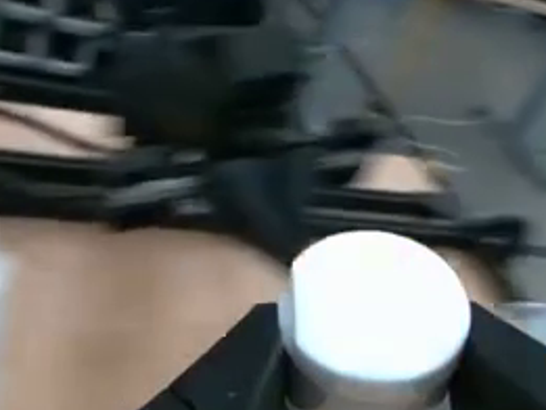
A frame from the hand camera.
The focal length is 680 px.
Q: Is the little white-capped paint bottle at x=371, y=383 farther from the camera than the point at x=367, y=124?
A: No
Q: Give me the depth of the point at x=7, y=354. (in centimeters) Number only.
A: 47.0
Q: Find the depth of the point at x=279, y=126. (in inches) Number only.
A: 16.0
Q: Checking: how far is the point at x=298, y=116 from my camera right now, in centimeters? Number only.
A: 40.8
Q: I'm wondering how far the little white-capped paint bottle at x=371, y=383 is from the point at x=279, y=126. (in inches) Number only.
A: 12.8
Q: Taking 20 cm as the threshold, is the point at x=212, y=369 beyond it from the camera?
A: No
